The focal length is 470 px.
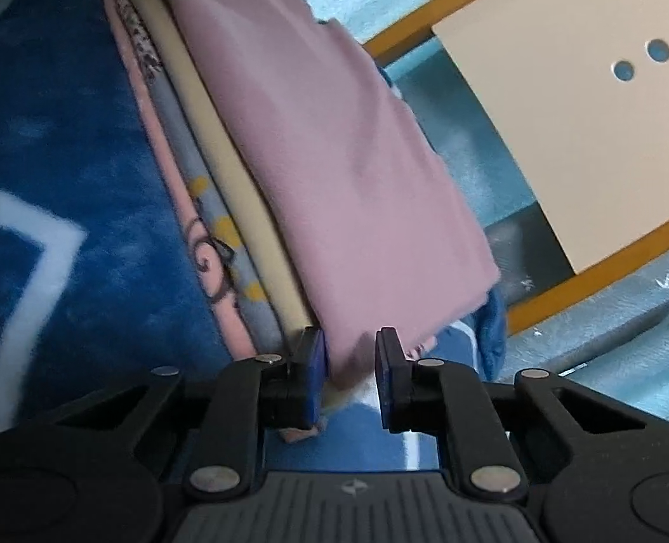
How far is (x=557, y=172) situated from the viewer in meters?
0.44

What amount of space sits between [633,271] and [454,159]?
0.764 feet

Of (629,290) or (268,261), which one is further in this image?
(629,290)

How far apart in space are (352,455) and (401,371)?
13.1 centimetres

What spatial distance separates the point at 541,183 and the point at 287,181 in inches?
13.90

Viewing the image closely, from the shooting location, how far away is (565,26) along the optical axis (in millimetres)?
407

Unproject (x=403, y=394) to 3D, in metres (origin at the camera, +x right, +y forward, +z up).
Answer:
(0.014, 0.099, -0.026)

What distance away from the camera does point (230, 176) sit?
0.18m

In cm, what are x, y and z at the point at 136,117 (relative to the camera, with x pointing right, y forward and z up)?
(-9.0, 19.5, 6.8)

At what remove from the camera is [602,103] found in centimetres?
40.3

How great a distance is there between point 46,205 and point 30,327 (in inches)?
1.81

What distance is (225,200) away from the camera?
0.18 metres

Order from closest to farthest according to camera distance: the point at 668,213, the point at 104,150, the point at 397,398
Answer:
the point at 397,398 → the point at 104,150 → the point at 668,213

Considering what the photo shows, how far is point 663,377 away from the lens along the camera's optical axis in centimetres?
39.3

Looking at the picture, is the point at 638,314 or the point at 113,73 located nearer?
the point at 113,73

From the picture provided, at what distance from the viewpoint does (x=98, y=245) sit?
0.16 metres

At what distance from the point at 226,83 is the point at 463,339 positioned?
28.0 centimetres

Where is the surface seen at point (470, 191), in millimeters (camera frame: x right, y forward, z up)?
(151, 516, 89)

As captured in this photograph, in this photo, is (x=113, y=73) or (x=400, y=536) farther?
(x=113, y=73)

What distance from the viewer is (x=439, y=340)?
1.137ft

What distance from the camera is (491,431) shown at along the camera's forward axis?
0.07 metres

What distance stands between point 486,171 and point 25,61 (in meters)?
0.46

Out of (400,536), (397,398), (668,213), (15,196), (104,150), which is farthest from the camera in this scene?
(668,213)
